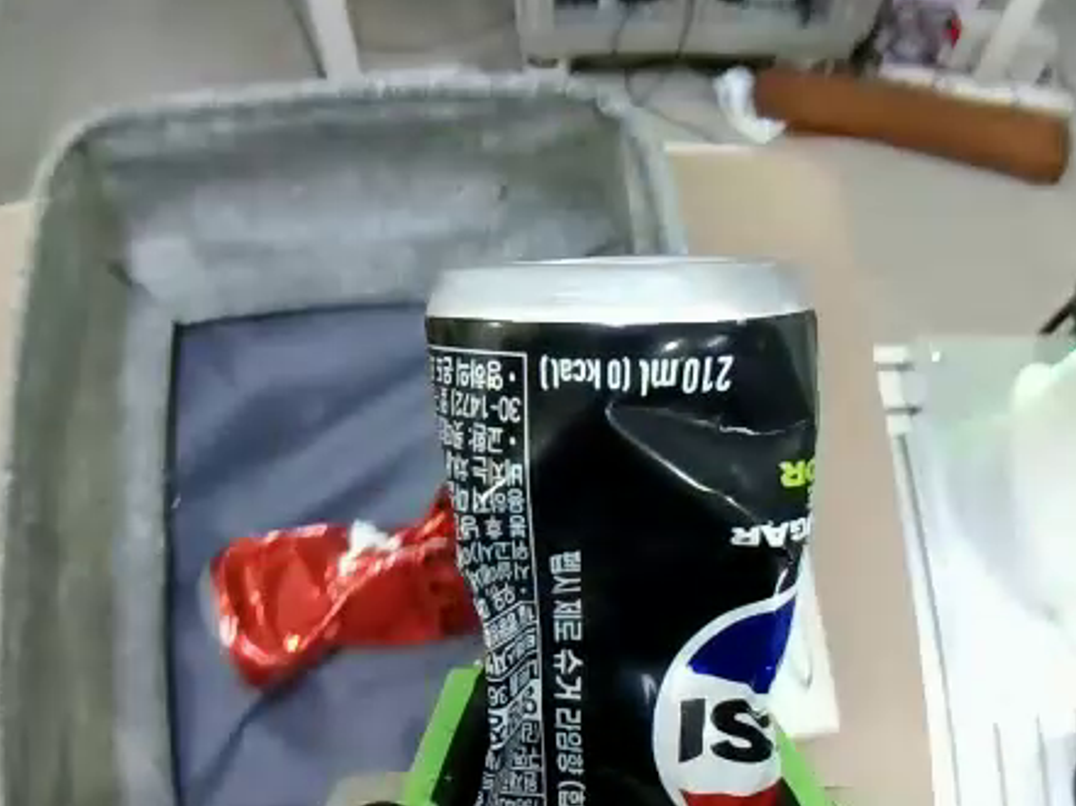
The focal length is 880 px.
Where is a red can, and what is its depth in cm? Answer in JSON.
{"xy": [335, 594], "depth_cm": 28.6}
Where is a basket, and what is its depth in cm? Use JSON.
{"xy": [79, 401], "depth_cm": 31.0}
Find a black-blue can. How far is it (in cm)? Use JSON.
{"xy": [628, 621], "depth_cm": 10.3}
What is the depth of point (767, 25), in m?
1.387
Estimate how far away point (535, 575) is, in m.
0.104
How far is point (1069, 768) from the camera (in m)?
0.443
